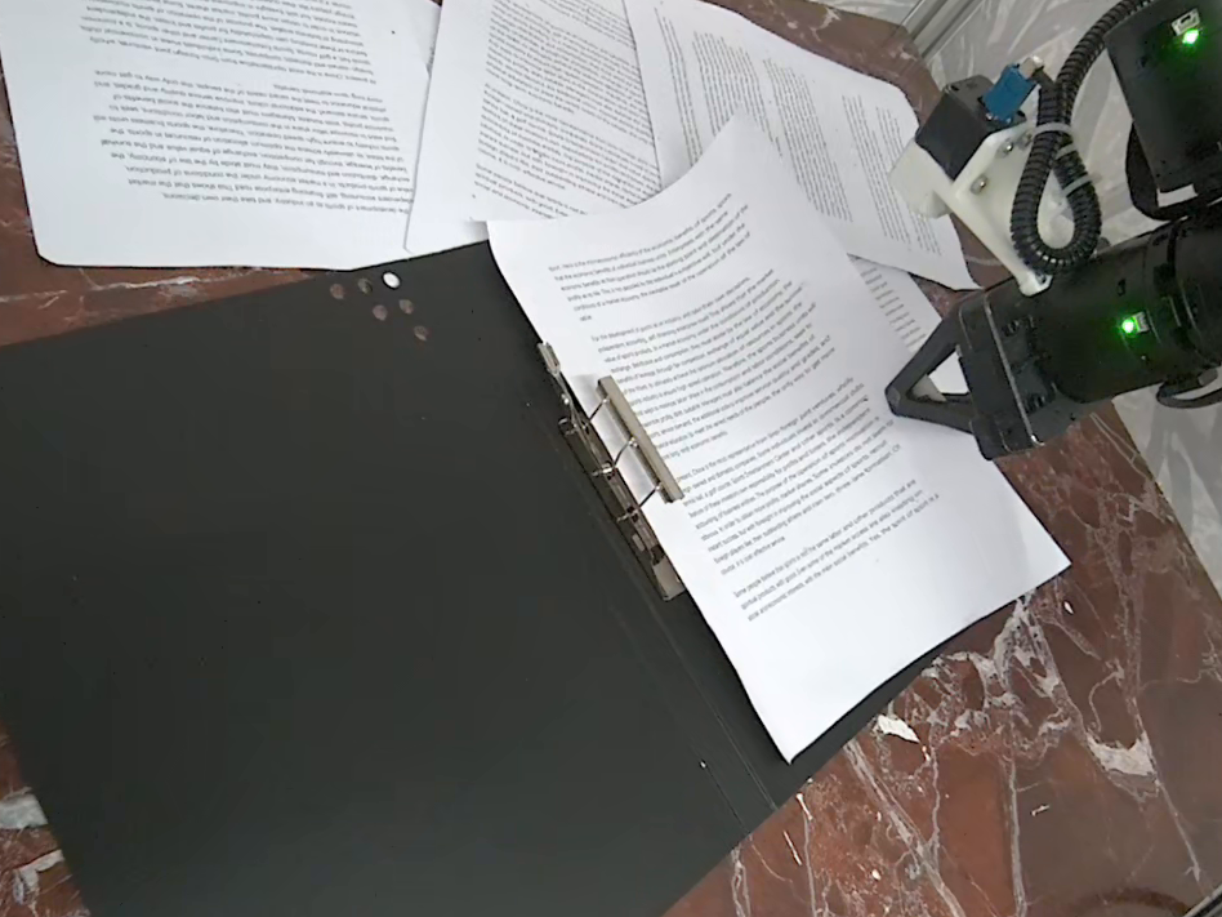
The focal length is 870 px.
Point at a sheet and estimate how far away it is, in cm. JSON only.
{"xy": [846, 535], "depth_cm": 50.4}
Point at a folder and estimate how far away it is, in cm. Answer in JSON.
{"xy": [391, 739], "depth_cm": 33.9}
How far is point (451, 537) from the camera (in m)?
0.385
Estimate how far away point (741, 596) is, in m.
0.448
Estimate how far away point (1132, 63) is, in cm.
30.3
